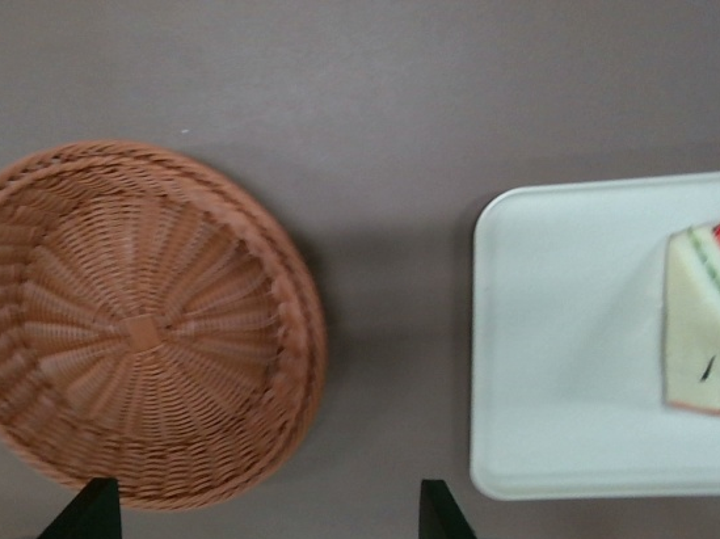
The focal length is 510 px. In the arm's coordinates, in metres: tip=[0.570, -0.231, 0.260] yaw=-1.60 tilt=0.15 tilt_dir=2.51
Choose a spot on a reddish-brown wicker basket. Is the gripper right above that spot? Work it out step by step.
Reddish-brown wicker basket: at (133, 323)
Spot straight below the gripper: (316, 314)
Offset right in the picture ≈ -0.156 m
Offset up in the picture ≈ -0.023 m
Picture right, in the arm's axes = (cos(yaw), sin(yaw)) = (cos(-1.60), sin(-1.60)) = (-0.029, -1.000)
Picture up, in the arm's axes = (-sin(yaw), cos(yaw)) = (1.000, -0.029)
Move = offset right × picture right + offset up × picture up = -0.156 × (-0.029, -1.000) + (-0.023) × (1.000, -0.029) = (-0.018, 0.157) m
Goal = tip + move = (0.570, -0.231) + (-0.018, 0.157) = (0.552, -0.074) m
Distance to move = √((-0.018)² + 0.157²) = 0.158 m
Lined up (within 0.02 m)? 0.158 ≥ 0.02, so no
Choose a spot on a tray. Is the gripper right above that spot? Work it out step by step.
Tray: at (559, 354)
Spot straight below the gripper: (316, 314)
Offset right in the picture ≈ 0.192 m
Offset up in the picture ≈ -0.048 m
Picture right, in the arm's axes = (cos(yaw), sin(yaw)) = (cos(-1.60), sin(-1.60)) = (-0.029, -1.000)
Picture up, in the arm's axes = (-sin(yaw), cos(yaw)) = (1.000, -0.029)
Move = offset right × picture right + offset up × picture up = 0.192 × (-0.029, -1.000) + (-0.048) × (1.000, -0.029) = (-0.054, -0.191) m
Goal = tip + move = (0.570, -0.231) + (-0.054, -0.191) = (0.516, -0.422) m
Distance to move = √((-0.054)² + (-0.191)²) = 0.198 m
Lined up (within 0.02 m)? 0.198 ≥ 0.02, so no
